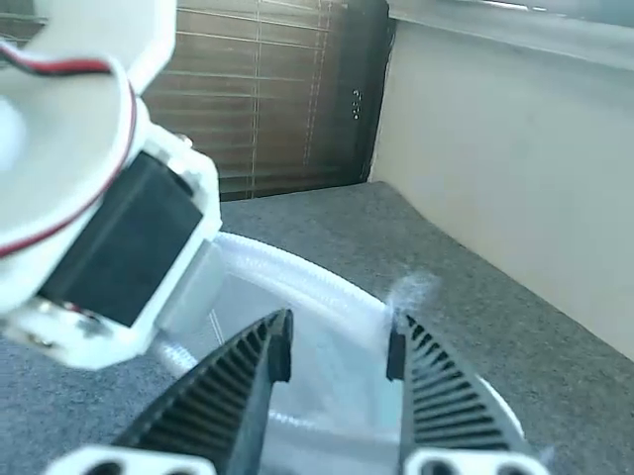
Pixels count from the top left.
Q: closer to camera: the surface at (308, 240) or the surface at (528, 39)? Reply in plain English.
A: Pretty sure it's the surface at (528, 39).
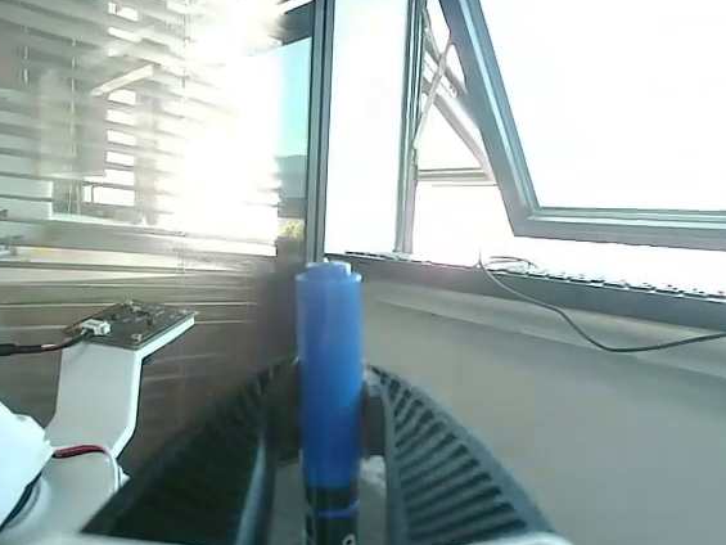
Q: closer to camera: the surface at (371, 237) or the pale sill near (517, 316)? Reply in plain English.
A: Pretty sure it's the pale sill near (517, 316).
